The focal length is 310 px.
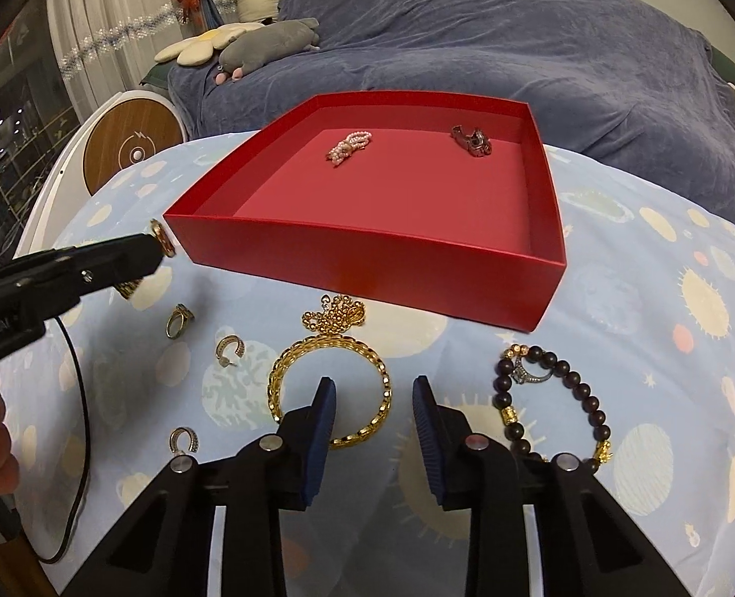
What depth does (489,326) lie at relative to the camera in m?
0.15

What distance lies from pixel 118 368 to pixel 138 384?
32 mm

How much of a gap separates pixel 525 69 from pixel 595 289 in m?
0.74

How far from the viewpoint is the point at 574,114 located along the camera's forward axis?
500mm

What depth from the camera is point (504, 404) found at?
0.389 ft

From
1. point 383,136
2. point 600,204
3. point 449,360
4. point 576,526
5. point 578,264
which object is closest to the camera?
point 576,526

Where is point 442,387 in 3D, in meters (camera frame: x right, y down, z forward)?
(0.034, 0.041, 0.133)

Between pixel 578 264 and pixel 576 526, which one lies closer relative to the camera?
pixel 576 526

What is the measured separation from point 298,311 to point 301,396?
0.169 ft

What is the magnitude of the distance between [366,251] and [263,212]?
139mm

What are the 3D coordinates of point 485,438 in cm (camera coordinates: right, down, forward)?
(3.4, 4.0, 7.6)

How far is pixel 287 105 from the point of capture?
788 millimetres

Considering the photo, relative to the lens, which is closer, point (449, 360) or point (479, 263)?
point (479, 263)

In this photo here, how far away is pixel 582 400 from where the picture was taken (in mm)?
115

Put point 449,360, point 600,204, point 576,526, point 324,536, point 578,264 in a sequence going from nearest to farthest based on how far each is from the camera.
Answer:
point 576,526
point 324,536
point 449,360
point 578,264
point 600,204

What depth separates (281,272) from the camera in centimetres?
17.9

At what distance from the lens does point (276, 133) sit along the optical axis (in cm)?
26.5

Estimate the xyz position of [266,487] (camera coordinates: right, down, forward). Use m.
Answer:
(-0.024, 0.044, 0.060)

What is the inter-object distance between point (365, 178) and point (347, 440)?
20.6 cm

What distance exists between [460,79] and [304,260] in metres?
0.71

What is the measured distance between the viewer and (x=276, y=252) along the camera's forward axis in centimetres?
16.4

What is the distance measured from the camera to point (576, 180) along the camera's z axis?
216 mm

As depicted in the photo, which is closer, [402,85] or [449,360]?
[449,360]
